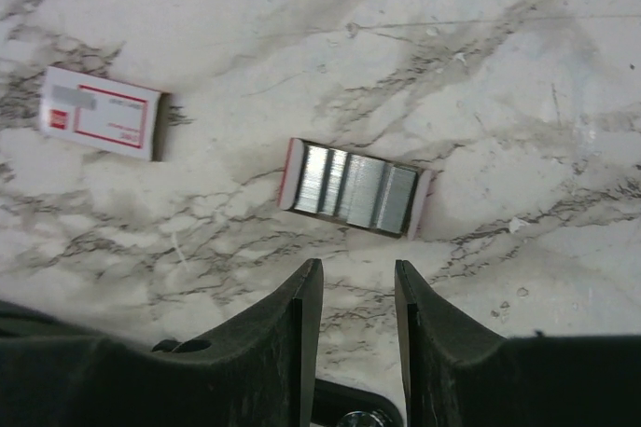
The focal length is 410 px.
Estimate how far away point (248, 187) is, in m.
0.229
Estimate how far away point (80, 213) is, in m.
0.244
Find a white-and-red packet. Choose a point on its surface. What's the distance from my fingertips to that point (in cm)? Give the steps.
Where the fingertips would meet: pixel (360, 269), depth ~ 14.9 cm
White-and-red packet: pixel (99, 112), depth ~ 22.2 cm
Forward = object depth - fingertip depth = 22.2 - 14.9 = 7.3 cm
Right of the fingertips ~ -14.7 cm
Down from the fingertips ~ -7.7 cm
Distance = sqrt(forward**2 + right**2 + down**2) = sqrt(7.3**2 + (-14.7)**2 + (-7.7)**2) = 18.1 cm
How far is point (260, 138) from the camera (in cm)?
22.4
